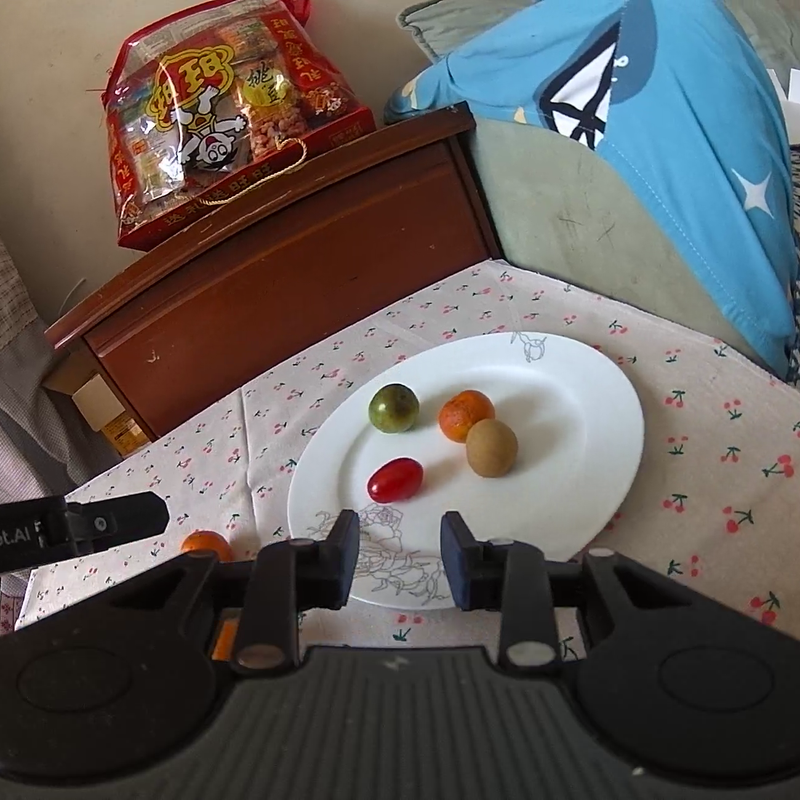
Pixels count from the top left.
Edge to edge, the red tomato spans 3cm.
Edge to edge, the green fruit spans 3cm.
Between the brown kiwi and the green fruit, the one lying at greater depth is the green fruit.
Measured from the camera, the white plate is 21cm away.
